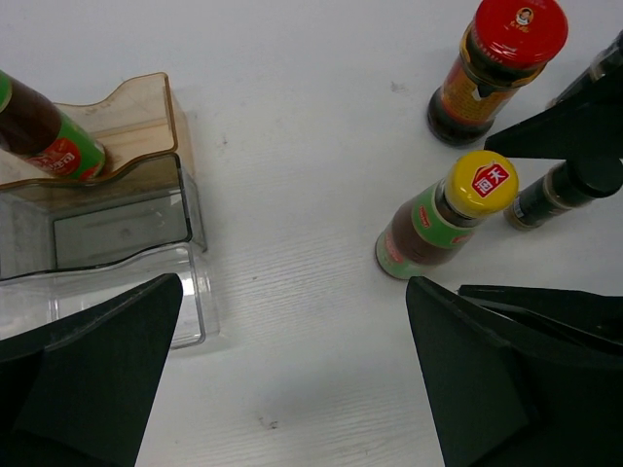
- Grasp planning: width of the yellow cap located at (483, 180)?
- It's about 0.034 meters across.
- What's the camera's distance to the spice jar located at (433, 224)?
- It's roughly 0.220 meters from the lens.
